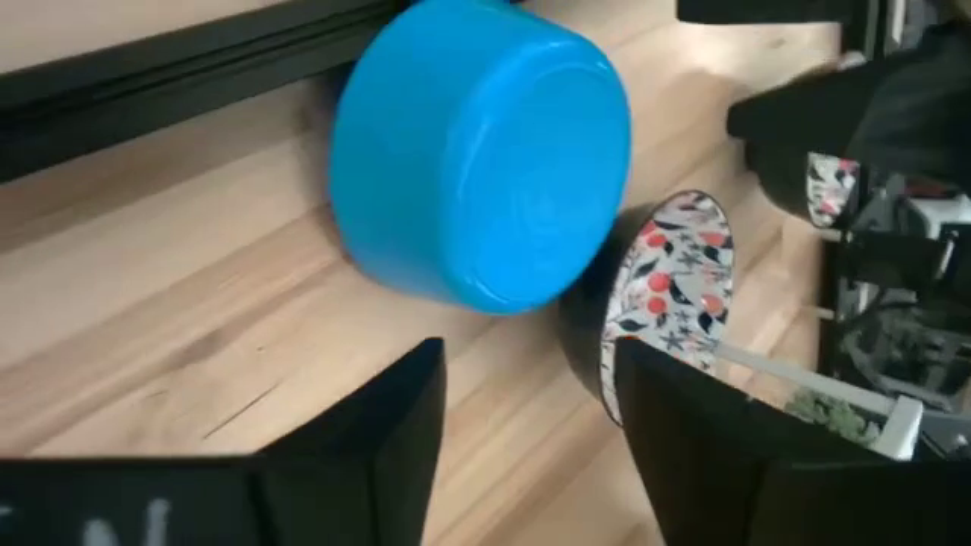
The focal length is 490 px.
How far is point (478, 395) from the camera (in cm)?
24.2
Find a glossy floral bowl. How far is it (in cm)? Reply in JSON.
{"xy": [648, 294], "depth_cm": 28.0}
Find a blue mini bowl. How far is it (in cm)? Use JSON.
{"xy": [480, 158], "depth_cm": 13.6}
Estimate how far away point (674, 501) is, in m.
0.080
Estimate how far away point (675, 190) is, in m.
0.314
